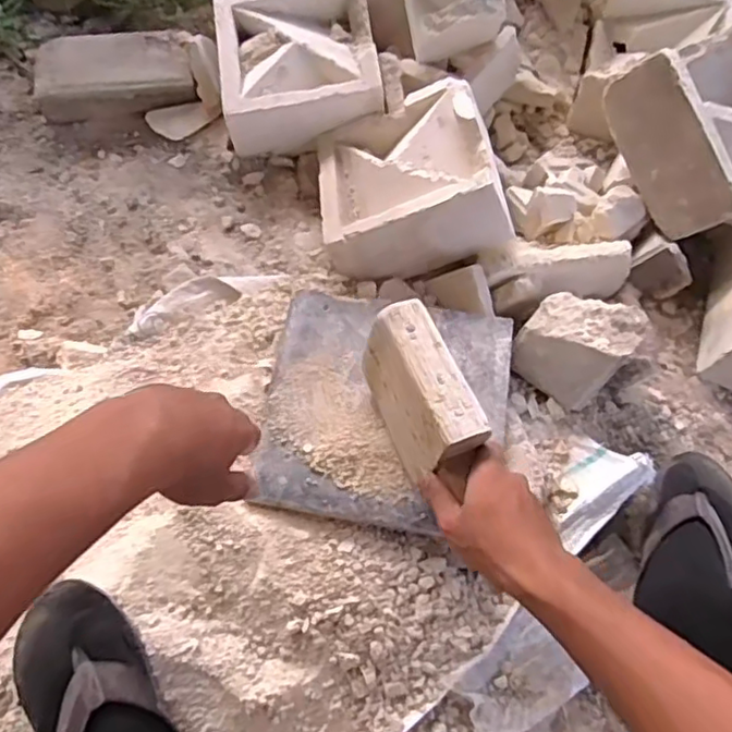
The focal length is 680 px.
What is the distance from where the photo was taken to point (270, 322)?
2.451 ft

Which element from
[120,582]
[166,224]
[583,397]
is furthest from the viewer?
[166,224]

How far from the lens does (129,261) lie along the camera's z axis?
82.9 centimetres

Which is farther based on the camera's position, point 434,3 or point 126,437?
point 434,3

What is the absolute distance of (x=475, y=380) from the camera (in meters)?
0.72

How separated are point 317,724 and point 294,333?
15.02 inches

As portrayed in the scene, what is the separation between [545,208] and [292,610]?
0.54 meters

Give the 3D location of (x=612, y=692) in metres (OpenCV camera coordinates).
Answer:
(0.152, 0.202, 0.427)

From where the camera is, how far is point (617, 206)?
2.730 ft

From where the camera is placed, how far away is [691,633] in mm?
566

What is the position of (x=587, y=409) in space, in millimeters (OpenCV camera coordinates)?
(254, 50, 795)

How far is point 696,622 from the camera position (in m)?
0.57

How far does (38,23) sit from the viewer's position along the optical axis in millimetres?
977

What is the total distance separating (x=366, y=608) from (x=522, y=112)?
730 mm

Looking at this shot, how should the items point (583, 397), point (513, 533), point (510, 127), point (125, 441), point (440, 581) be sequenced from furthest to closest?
1. point (510, 127)
2. point (583, 397)
3. point (440, 581)
4. point (513, 533)
5. point (125, 441)

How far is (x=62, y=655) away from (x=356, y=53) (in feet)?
2.49

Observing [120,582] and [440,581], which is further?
[440,581]

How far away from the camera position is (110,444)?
1.063ft

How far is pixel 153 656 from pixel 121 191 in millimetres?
586

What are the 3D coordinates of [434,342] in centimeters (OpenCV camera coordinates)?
(6.0, -2.1, 60.3)

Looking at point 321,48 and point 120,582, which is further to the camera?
point 321,48

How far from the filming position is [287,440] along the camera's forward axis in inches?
26.38

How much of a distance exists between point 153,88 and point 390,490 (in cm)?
62.3
